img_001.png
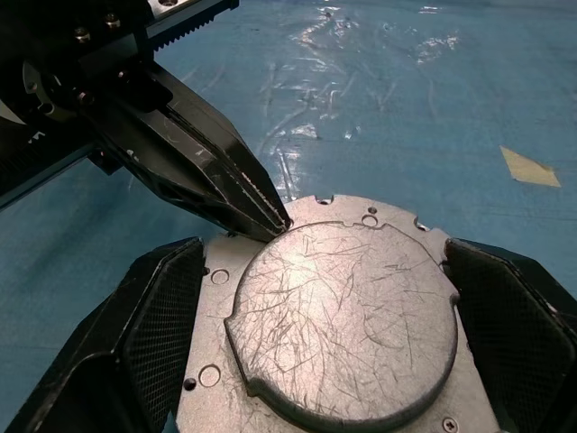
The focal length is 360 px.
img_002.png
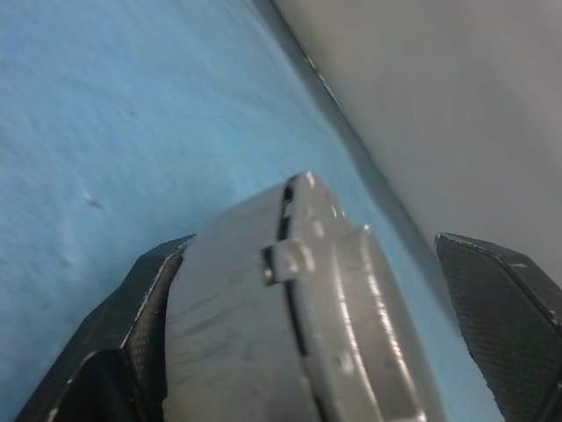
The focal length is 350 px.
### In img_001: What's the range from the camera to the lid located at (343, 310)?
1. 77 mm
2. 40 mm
1

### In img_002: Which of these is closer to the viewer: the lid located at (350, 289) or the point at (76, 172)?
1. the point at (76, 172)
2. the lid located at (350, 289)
2

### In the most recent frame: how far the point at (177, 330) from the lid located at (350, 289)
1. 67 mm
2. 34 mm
2

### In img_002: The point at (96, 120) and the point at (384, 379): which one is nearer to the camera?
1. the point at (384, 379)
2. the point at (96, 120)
1

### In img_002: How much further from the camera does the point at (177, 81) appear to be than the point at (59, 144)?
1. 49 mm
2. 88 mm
2

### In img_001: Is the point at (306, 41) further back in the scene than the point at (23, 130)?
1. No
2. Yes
2

